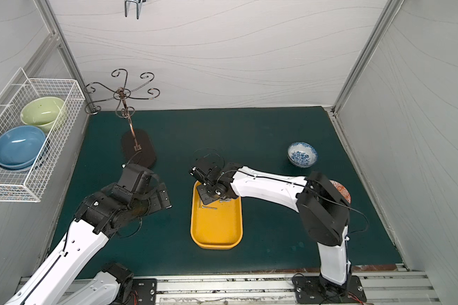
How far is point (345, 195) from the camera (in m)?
0.909
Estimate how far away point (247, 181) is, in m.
0.607
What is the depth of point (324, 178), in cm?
52.8
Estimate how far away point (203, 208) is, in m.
0.923
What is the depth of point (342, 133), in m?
1.214
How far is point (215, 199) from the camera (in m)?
0.817
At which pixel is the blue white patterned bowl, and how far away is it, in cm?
(303, 155), 105.9 cm
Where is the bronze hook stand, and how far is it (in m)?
(138, 148), 1.072 m
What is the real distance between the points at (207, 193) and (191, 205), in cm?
10.1
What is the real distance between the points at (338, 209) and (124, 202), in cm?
44.5
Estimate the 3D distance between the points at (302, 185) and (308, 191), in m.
0.030
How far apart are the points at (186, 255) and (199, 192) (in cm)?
20.8
